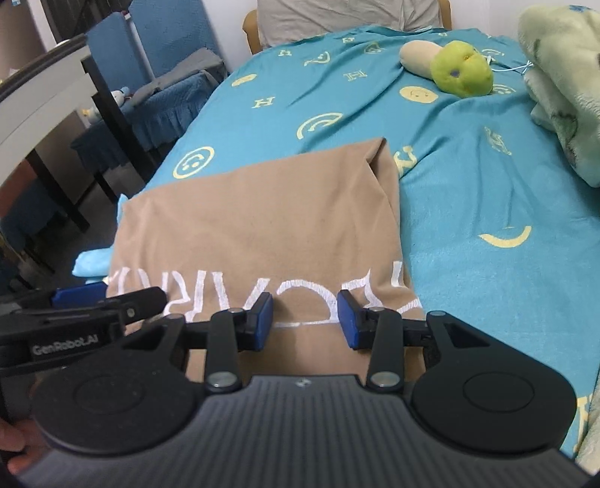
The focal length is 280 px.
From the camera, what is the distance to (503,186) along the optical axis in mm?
226

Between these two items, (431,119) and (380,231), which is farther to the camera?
(431,119)

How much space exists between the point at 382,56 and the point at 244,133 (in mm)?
370

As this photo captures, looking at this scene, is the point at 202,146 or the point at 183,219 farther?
the point at 202,146

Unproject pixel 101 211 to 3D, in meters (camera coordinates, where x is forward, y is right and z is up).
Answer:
(1.208, -1.103, 0.133)

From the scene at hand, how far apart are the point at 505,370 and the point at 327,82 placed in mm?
464

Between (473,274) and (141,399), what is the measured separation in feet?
0.674

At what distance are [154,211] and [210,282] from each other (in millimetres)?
96

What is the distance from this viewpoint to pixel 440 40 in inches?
22.84

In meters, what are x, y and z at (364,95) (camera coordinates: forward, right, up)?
(0.345, 0.083, 0.195)

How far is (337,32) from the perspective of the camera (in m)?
0.709

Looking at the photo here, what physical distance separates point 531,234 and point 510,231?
0.94 inches

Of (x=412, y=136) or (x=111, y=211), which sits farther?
(x=111, y=211)

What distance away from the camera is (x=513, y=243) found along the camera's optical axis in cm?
18.2

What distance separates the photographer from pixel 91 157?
3.218 ft

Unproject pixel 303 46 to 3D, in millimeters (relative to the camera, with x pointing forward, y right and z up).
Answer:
(657, -3, 536)

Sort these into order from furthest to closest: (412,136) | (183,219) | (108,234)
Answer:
(108,234) > (412,136) > (183,219)

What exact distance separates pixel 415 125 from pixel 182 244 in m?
0.288

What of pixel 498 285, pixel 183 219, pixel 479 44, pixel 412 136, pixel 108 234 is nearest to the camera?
pixel 498 285

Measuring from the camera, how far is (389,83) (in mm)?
383

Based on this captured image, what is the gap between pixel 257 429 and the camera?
4.5 centimetres

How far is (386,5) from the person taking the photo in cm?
64.2

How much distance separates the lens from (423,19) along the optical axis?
0.659 m
